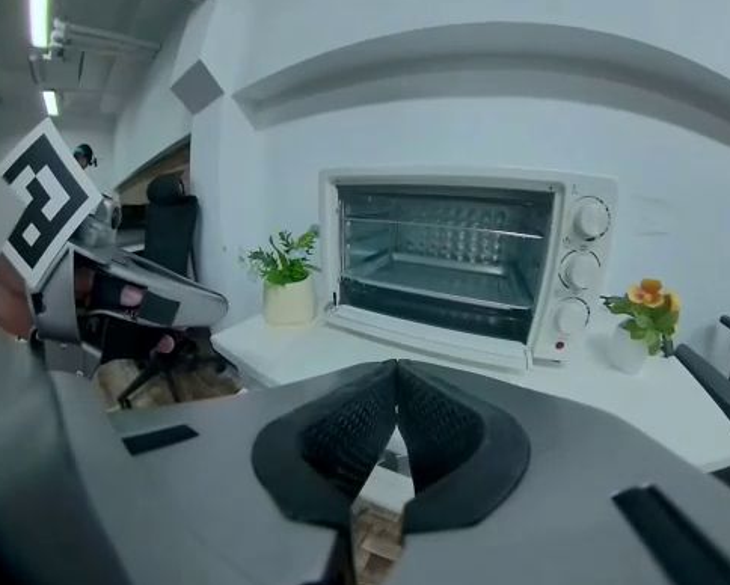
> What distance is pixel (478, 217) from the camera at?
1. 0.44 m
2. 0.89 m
1. 0.44 m
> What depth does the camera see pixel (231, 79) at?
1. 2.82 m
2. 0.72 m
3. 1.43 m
2. 0.72 m
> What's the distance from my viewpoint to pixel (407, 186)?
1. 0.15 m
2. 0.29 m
2. 0.29 m
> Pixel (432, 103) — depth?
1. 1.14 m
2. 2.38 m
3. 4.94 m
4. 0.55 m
4. 0.55 m
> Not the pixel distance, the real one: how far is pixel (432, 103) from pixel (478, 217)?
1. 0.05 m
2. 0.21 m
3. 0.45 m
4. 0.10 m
3. 0.45 m
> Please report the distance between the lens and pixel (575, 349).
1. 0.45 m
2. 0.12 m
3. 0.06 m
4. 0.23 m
4. 0.23 m
